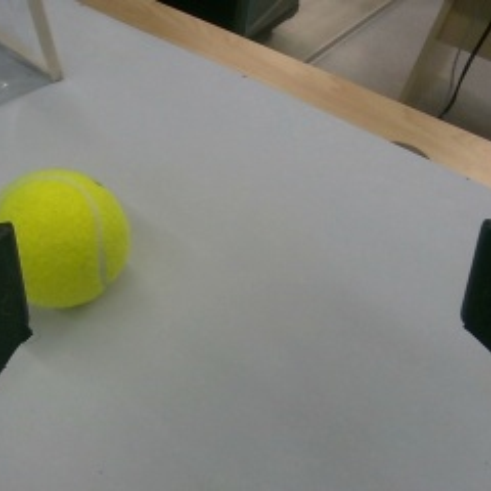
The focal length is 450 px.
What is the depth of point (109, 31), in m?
0.418
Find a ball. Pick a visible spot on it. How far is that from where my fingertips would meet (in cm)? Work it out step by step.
Where the fingertips would meet: at (247, 271), depth ≈ 11.2 cm
Ball: at (62, 238), depth ≈ 18.8 cm
Forward = object depth − fingertip depth = 18.8 − 11.2 = 7.6 cm
Right of the fingertips ≈ -7.2 cm
Down from the fingertips ≈ -0.9 cm
Total distance = √(forward² + right² + down²) = √(7.6² + (-7.2)² + (-0.9)²) = 10.5 cm
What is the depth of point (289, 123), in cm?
35.0
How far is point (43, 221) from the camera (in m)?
0.188
